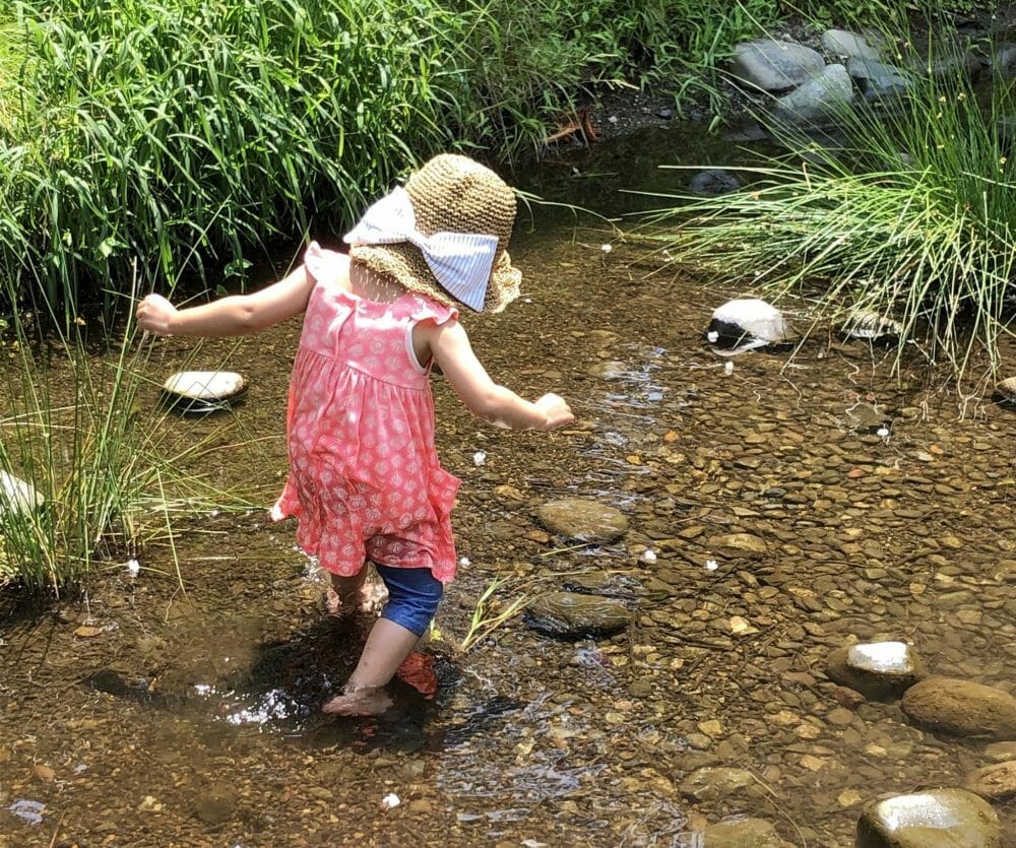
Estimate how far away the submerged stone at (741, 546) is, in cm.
339.3
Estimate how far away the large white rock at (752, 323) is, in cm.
456.6
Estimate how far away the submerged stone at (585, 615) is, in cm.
305.1
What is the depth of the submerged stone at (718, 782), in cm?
252.7
